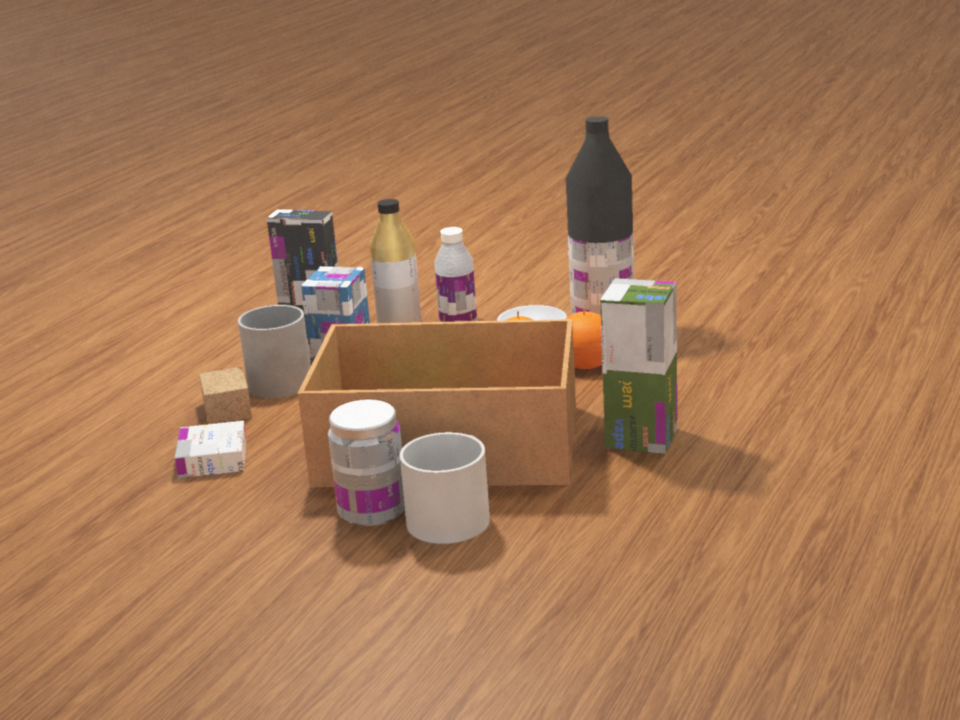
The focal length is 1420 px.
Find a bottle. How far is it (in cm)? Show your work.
Position in the image: (598, 218)
Edge pixels: (567, 216), (632, 214)
Apparent span = sqrt((632 - 567)^2 + (216 - 214)^2) = 65 px
True span ≈ 8.6 cm
Distance from the camera = focal length * true span / apparent span = 1420 * 8.6 / 65 = 187.9 cm
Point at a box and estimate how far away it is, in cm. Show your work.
Position in the image: (333, 302)
Edge pixels: (305, 317), (368, 309)
Apparent span = sqrt((368 - 305)^2 + (317 - 309)^2) = 64 px
True span ≈ 9.0 cm
Distance from the camera = focal length * true span / apparent span = 1420 * 9.0 / 64 = 199.7 cm
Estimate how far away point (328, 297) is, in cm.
189.5
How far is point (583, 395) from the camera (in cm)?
181.0
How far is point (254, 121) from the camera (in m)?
3.267
